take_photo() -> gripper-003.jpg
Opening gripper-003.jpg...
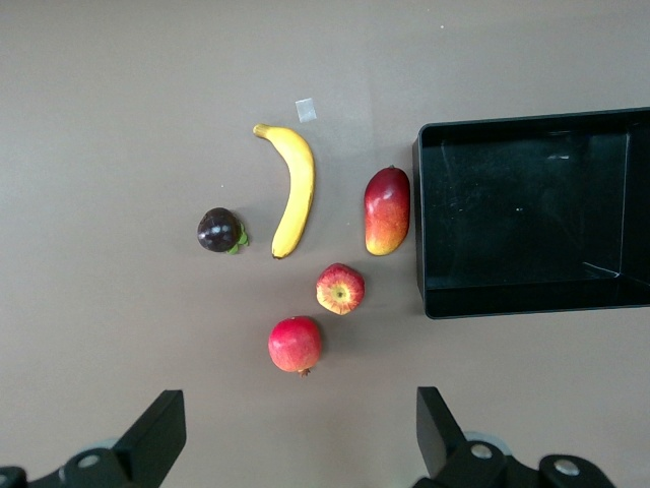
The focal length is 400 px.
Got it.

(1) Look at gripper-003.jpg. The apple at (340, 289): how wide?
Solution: 0.066 m
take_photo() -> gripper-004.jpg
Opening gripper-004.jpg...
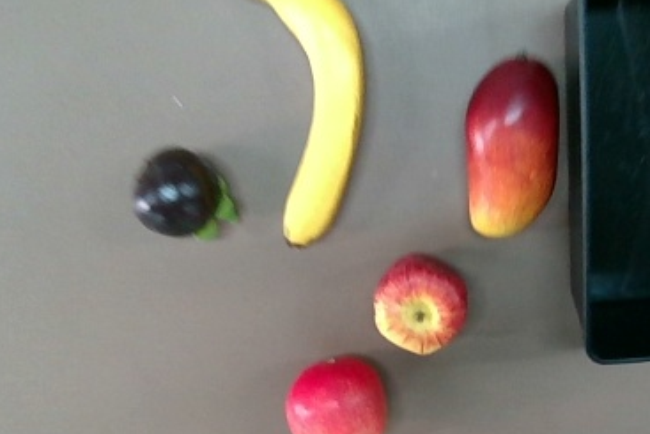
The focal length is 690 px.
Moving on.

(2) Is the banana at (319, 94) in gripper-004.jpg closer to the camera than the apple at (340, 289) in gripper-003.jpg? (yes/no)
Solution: yes
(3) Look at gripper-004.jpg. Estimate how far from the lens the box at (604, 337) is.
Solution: 0.475 m
